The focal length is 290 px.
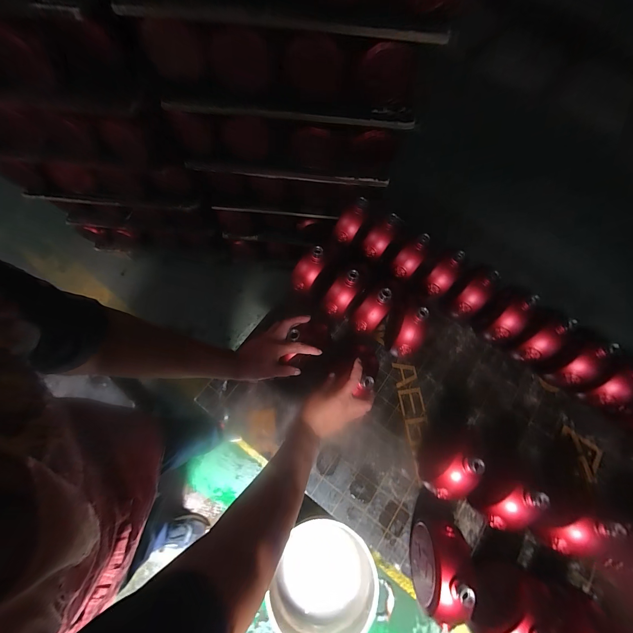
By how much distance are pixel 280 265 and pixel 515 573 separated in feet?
3.853

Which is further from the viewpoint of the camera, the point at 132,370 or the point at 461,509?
the point at 461,509

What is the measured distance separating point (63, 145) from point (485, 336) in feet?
3.836

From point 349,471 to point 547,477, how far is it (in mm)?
395

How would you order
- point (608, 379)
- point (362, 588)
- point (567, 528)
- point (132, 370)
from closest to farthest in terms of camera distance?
point (132, 370) → point (567, 528) → point (608, 379) → point (362, 588)

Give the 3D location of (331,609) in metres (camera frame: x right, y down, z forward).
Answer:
(0.045, 0.903, 0.879)

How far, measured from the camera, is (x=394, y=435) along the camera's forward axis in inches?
24.29

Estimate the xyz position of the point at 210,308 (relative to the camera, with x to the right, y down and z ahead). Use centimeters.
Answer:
(-53.2, -3.8, 143.3)

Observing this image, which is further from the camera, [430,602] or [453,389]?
[453,389]

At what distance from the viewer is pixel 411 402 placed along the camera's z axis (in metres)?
0.640

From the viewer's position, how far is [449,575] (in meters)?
0.444

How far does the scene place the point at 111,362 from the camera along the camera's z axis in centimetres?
39.3

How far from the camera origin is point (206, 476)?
1086 millimetres

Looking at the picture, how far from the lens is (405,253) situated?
0.628 m

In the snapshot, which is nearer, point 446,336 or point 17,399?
point 17,399

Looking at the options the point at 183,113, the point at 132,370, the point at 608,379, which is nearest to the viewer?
the point at 132,370

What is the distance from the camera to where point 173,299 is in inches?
55.22

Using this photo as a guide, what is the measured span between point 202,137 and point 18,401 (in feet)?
2.369

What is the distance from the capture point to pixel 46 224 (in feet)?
3.802

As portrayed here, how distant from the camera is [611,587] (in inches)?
20.42

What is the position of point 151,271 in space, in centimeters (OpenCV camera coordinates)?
(-77.8, -21.2, 134.5)

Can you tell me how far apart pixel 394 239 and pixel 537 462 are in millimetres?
550

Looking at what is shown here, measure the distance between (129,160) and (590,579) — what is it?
4.614ft
